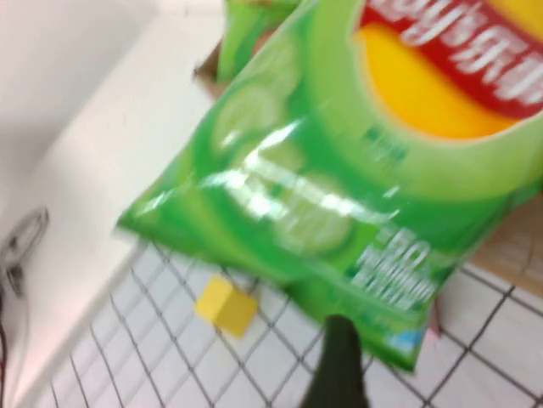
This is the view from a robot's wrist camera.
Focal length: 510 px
the surface at (79, 320) camera range (millimetres): 641
estimated depth of the surface at (83, 255) (millimetres): 723
front-most of the surface at (215, 301), the surface at (44, 296): surface at (215, 301)
the surface at (282, 141) distance to camera (millimetres): 184
3D distance between the surface at (37, 141) and the surface at (83, 255) (millimetres): 540
the surface at (74, 55) camera depth (millimetres): 1105
the surface at (37, 141) observed depth (millimetres): 1148
